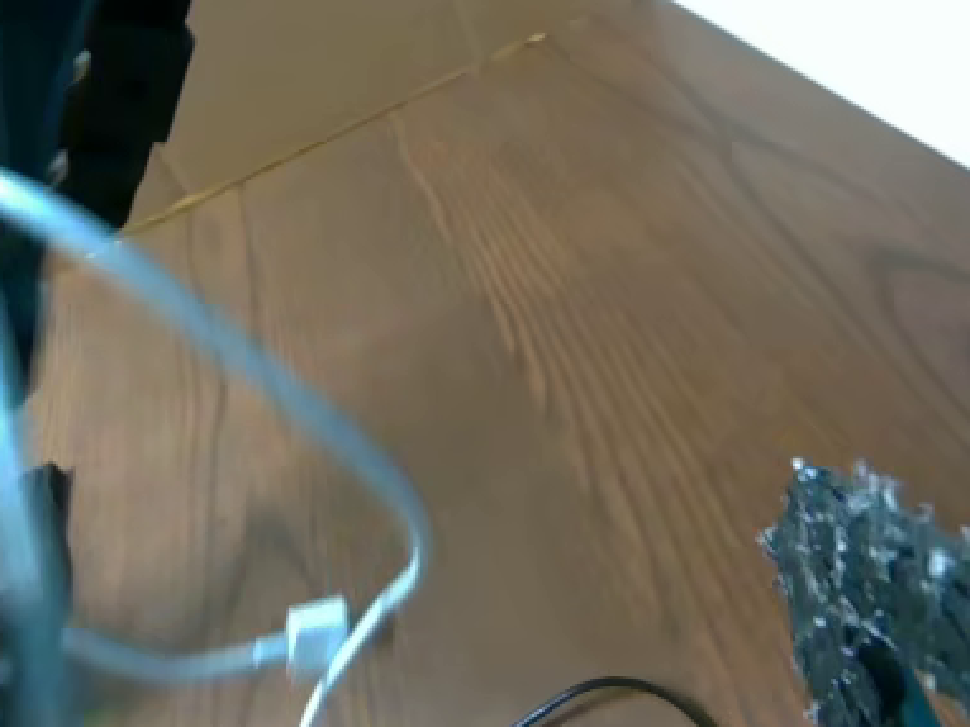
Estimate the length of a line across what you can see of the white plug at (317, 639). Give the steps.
True span ≈ 4.3 cm
Edge pixels: (317, 601), (317, 675)
Apparent span = 675 - 601 = 74 px
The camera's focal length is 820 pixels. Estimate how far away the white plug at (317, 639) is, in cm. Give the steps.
Depth = focal length · true span / apparent span = 820 · 4.3 / 74 = 47.6 cm
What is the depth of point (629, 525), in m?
0.48
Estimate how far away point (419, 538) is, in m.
0.53
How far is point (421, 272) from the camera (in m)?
0.73
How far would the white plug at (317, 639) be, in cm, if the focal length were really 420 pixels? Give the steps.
Depth = focal length · true span / apparent span = 420 · 4.3 / 74 = 24.4 cm
